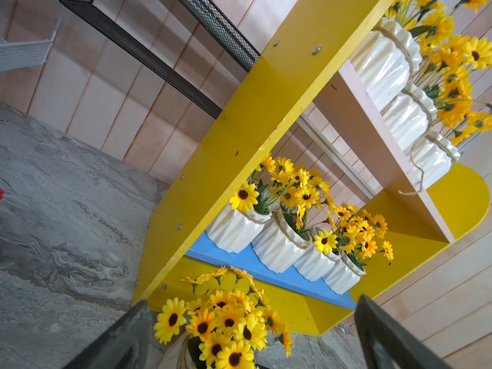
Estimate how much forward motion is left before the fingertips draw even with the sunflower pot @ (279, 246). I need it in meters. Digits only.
0.208

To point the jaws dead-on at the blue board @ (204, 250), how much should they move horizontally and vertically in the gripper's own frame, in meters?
0.069 left, 0.115 down

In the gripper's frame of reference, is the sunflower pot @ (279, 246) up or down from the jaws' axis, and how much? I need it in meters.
0.152 down

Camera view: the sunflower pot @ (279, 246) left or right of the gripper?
right

